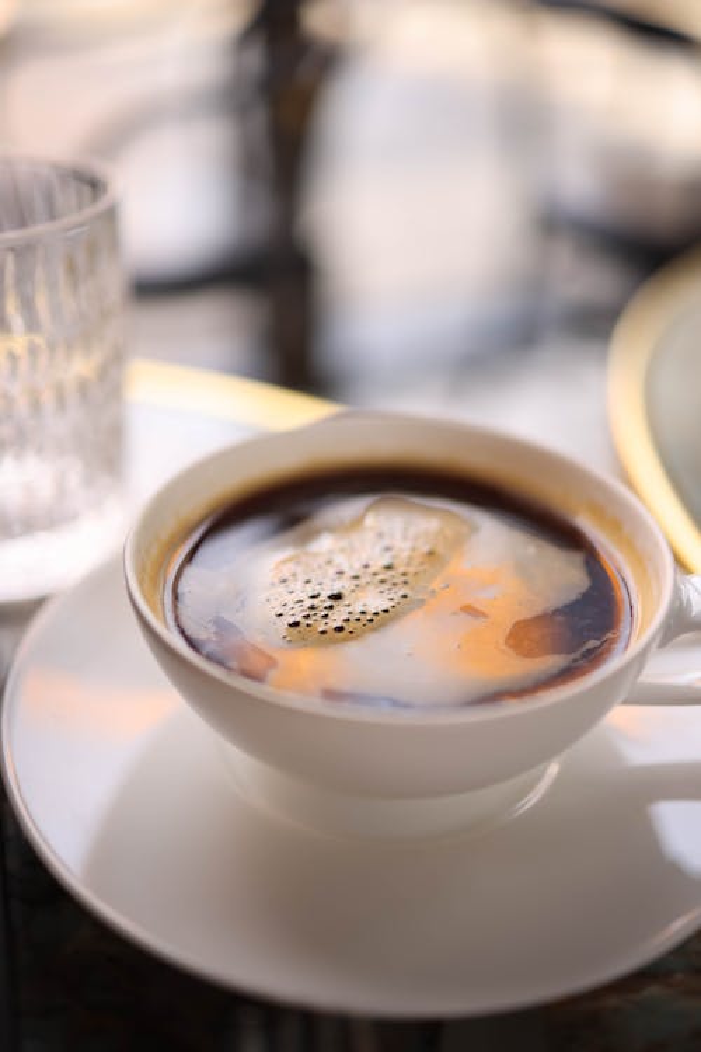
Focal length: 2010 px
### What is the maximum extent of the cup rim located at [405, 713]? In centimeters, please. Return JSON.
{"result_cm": 8.7}

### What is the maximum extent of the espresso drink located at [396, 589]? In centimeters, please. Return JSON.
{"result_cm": 8.5}

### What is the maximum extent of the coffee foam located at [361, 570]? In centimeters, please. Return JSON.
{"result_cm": 4.0}

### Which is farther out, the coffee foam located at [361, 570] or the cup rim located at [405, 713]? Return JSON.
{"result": "coffee foam"}

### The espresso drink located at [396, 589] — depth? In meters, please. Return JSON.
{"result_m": 0.371}

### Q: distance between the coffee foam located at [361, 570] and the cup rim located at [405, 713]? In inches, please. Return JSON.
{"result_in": 2.1}

